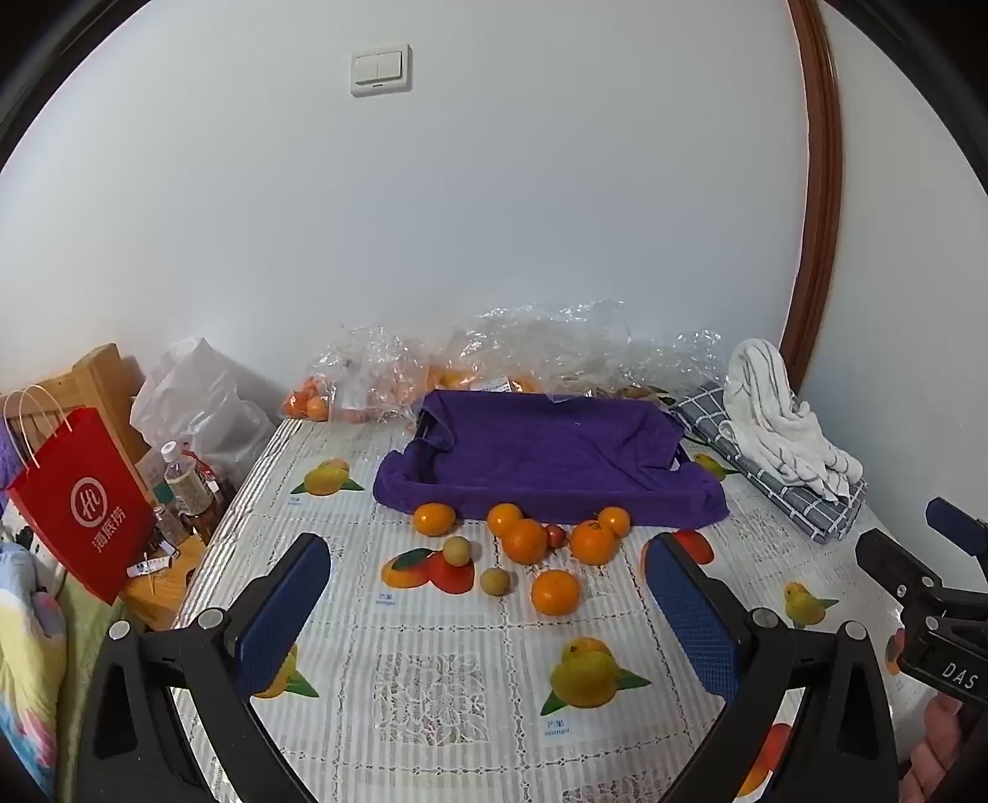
Prompt: Am I right that the bigger orange located at [523, 542] is wider than 1 inch? Write 1 for yes and 0 for no.
Response: 1

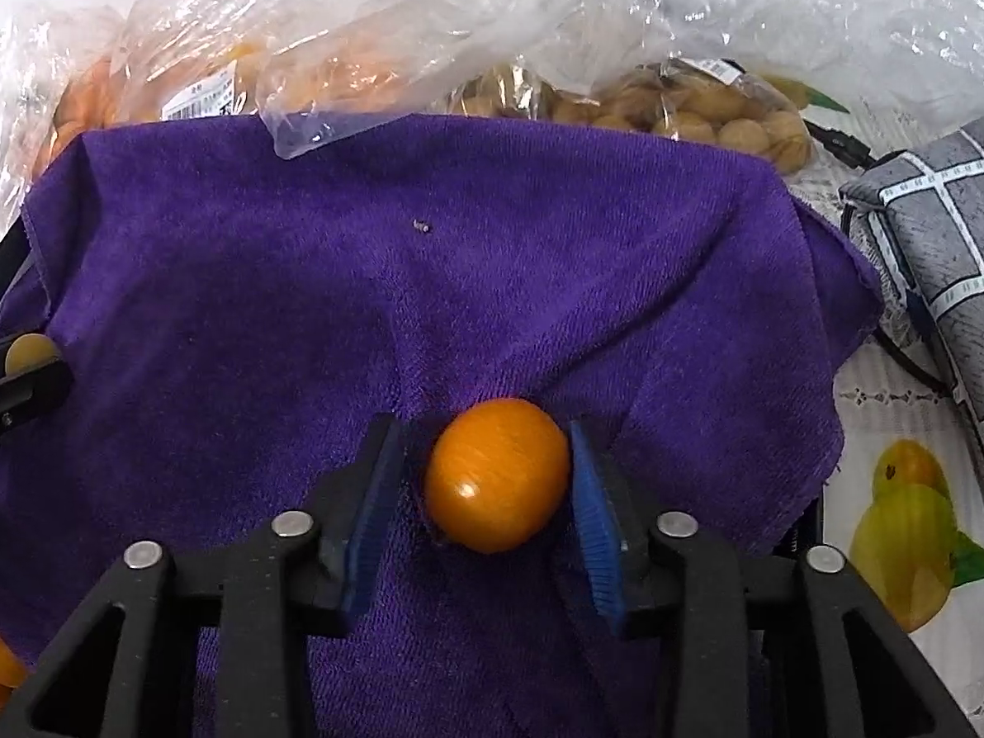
Prompt: Am I right that the orange located at [499, 468] is wider than 3 inches? Write 1 for yes and 0 for no.
Response: 0

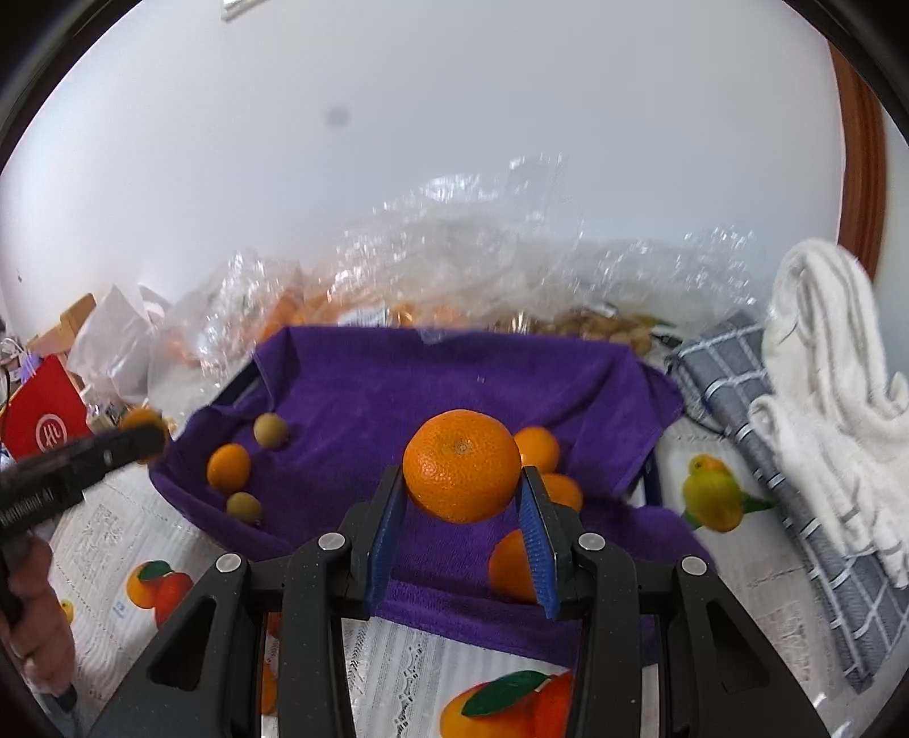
Prompt: Am I right that the large round orange mandarin located at [462, 462] is wider than 2 inches? Write 1 for yes and 0 for no.
Response: 0

